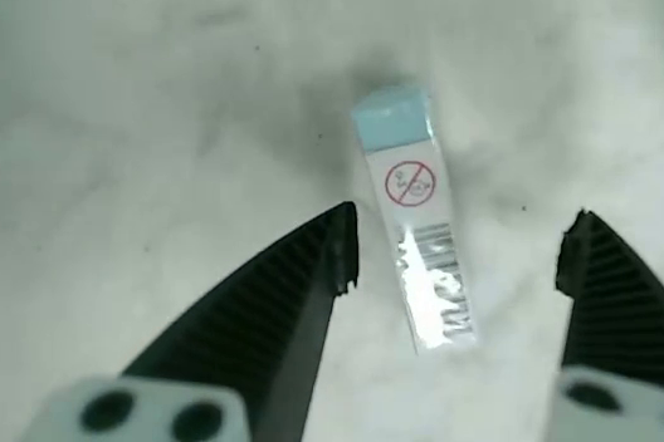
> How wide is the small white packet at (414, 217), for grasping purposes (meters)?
Approx. 0.014 meters.
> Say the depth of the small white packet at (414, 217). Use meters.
Approx. 0.118 meters.
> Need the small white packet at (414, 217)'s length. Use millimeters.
Approx. 60 millimeters.
